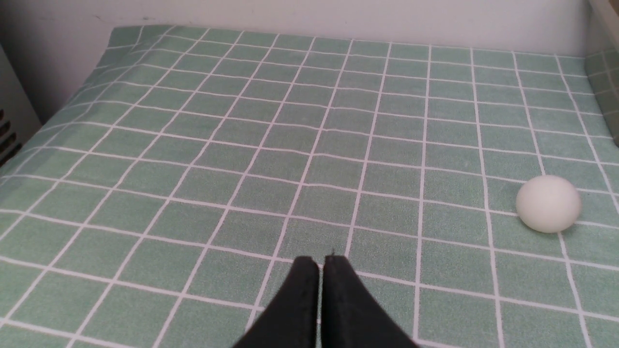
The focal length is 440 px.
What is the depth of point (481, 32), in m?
0.487
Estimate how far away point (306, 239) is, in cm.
29.2
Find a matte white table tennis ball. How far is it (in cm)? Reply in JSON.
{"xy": [549, 204], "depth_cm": 28.1}
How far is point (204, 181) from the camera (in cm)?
33.5
